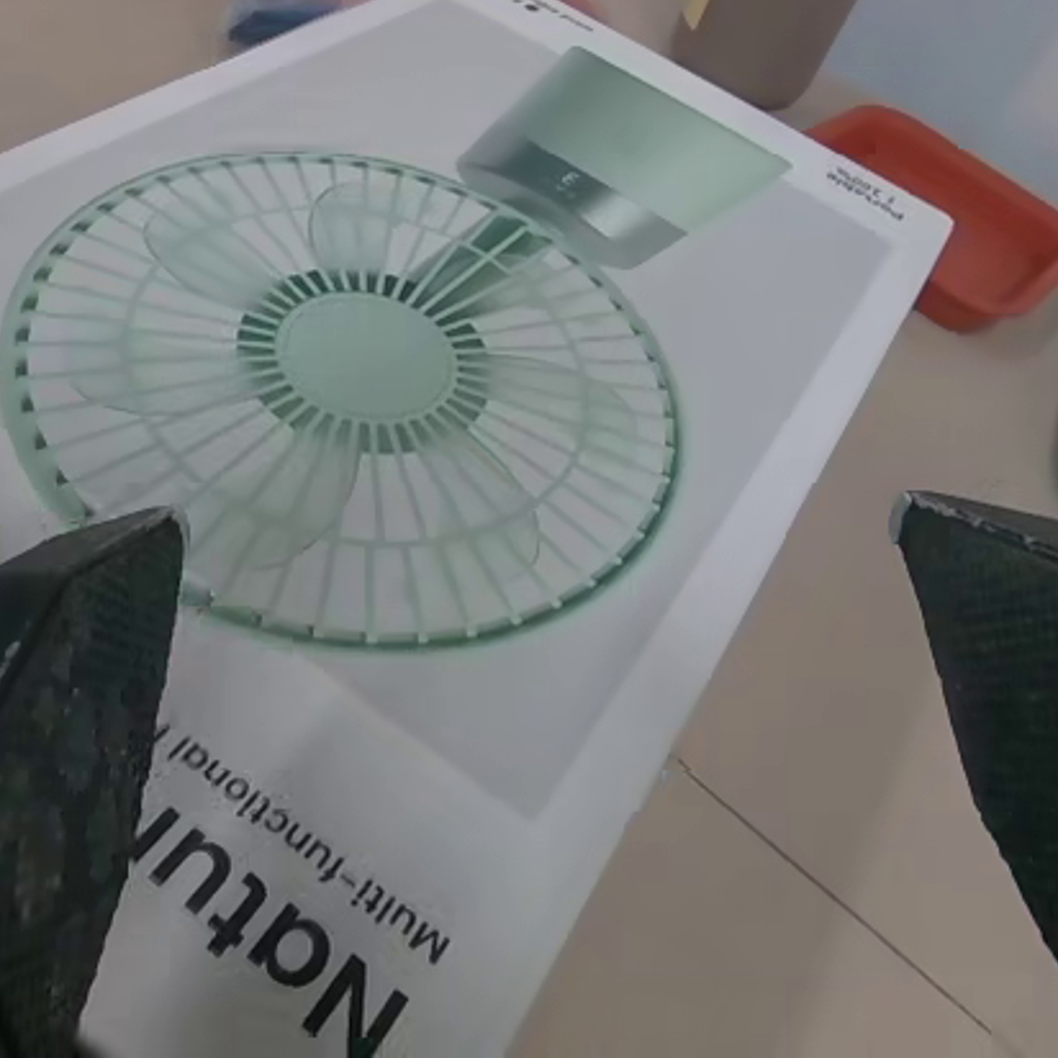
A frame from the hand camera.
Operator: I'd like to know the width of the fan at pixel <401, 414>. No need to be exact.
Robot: 10 cm
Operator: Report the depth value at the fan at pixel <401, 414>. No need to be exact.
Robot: 15 cm
